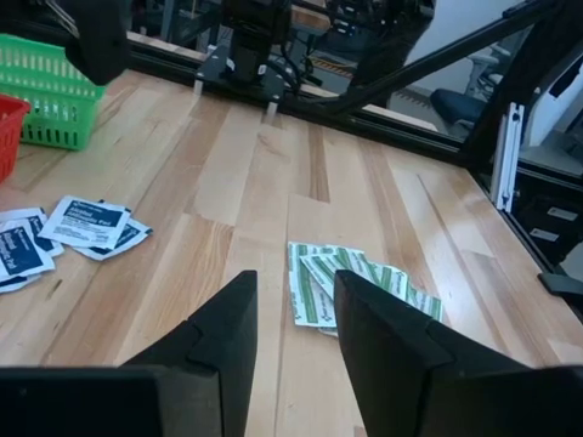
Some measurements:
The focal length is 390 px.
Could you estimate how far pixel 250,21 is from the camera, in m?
0.499

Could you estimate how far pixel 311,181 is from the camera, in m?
0.424

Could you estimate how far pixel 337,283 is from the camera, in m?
0.104

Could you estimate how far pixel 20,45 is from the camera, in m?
0.360

